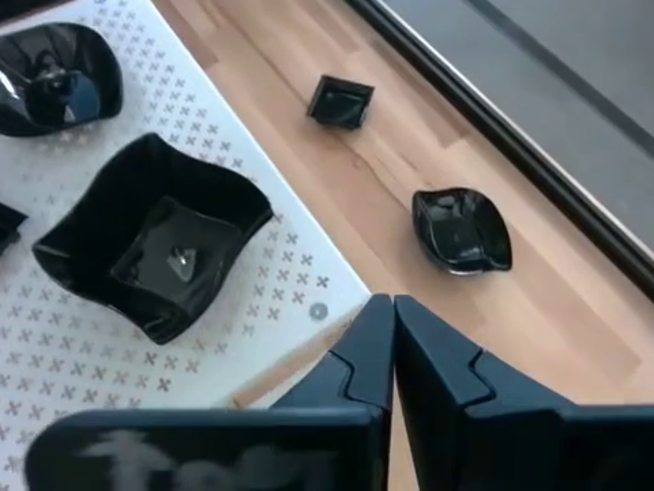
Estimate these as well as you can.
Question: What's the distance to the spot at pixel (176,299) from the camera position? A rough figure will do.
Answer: approximately 24 cm

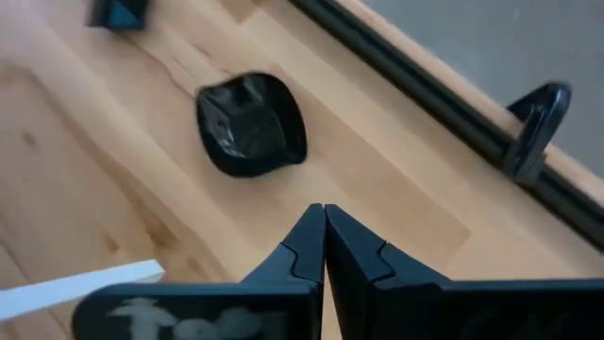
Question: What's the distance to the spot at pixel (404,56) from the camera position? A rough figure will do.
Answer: approximately 25 cm

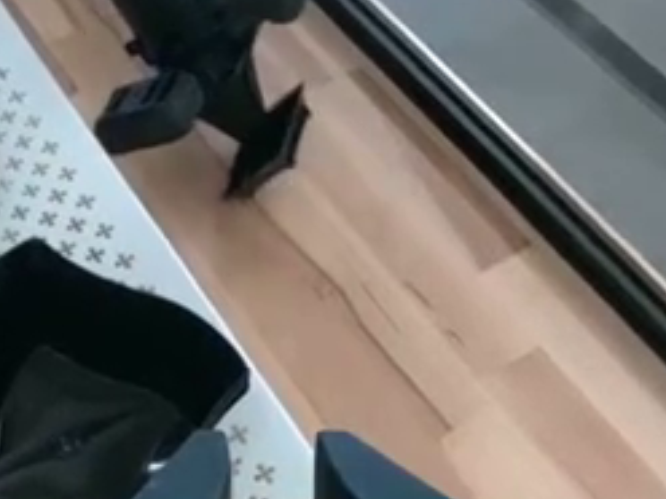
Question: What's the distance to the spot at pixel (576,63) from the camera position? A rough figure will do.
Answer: approximately 193 cm

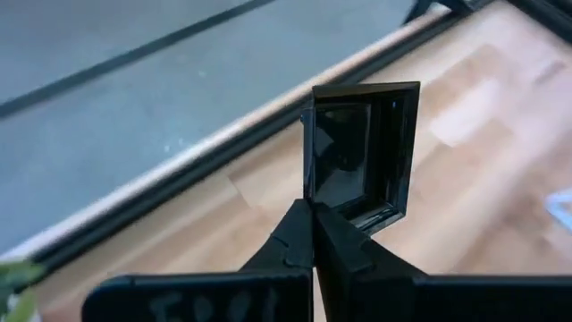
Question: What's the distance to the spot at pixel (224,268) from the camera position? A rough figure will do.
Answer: approximately 27 cm

